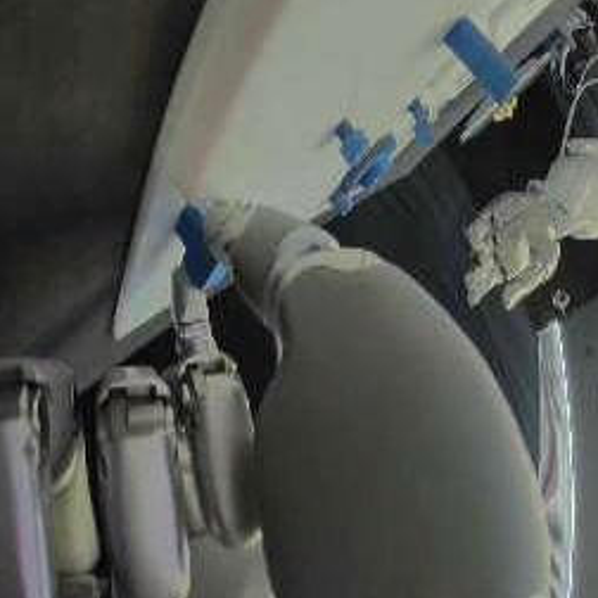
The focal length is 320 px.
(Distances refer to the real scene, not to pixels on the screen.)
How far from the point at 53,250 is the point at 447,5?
0.531ft

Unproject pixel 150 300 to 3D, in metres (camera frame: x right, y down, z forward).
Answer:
(-0.083, -0.001, 0.169)

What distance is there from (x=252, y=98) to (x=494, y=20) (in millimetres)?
226

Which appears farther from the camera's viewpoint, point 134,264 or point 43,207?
point 134,264

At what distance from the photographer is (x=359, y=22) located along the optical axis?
8.0cm

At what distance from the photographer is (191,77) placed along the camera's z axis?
0.245 feet

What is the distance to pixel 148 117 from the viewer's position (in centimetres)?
8.1

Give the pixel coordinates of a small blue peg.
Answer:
[200, 243]

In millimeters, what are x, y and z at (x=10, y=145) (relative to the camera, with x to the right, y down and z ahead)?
(-62, -29, 50)

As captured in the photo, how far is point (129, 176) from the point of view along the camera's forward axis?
93 millimetres

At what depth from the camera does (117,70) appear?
0.06 meters

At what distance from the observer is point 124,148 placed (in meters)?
0.08

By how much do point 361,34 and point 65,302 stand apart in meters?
0.14

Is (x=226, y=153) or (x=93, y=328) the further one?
(x=93, y=328)

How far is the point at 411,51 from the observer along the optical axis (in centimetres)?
12.2

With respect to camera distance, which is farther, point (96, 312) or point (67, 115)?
point (96, 312)

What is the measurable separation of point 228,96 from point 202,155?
17 mm

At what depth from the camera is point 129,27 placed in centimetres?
5.6
